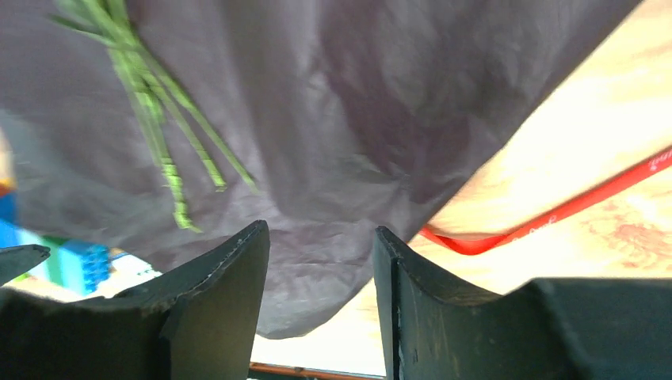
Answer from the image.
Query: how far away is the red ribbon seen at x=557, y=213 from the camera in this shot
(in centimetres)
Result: 16 centimetres
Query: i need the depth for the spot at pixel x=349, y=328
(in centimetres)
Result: 25 centimetres
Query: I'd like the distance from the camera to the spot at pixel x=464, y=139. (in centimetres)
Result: 16 centimetres
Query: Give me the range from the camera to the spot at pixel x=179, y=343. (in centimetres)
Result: 6 centimetres
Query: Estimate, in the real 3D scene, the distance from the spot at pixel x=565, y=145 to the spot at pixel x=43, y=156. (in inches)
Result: 13 inches
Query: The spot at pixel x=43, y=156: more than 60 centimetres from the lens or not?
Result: No
